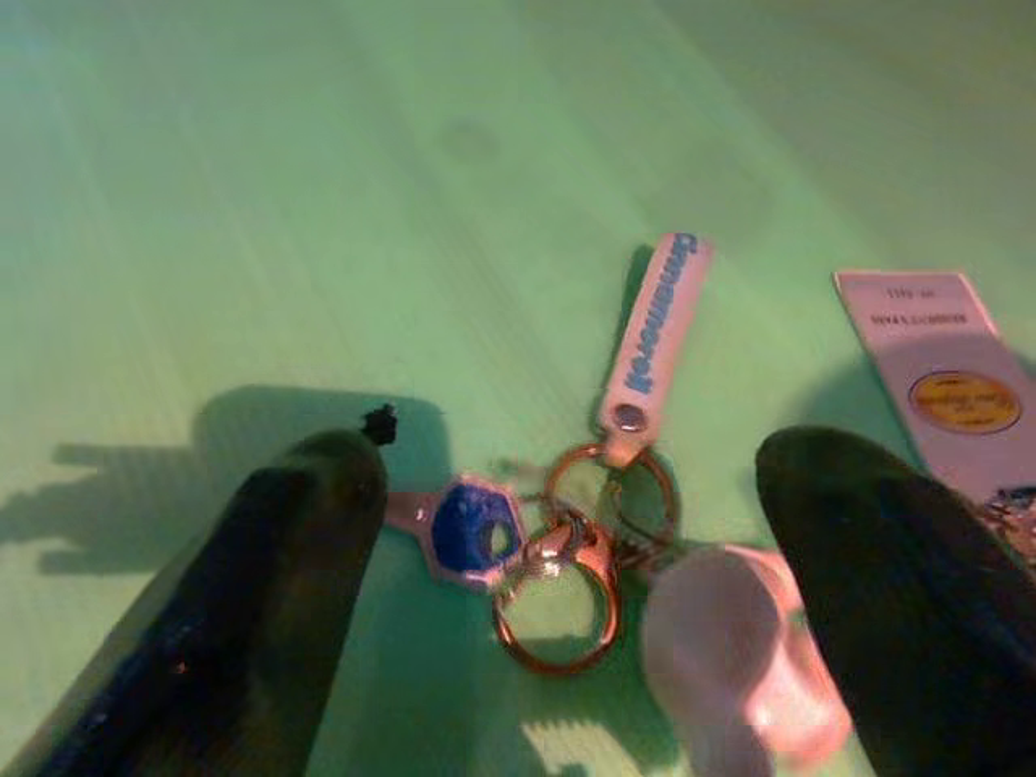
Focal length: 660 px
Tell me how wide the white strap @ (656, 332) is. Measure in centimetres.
1.6 centimetres
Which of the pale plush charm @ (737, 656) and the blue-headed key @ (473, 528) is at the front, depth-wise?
the pale plush charm
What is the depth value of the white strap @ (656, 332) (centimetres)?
17.8 centimetres
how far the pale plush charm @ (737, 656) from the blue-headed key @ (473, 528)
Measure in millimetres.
58 millimetres
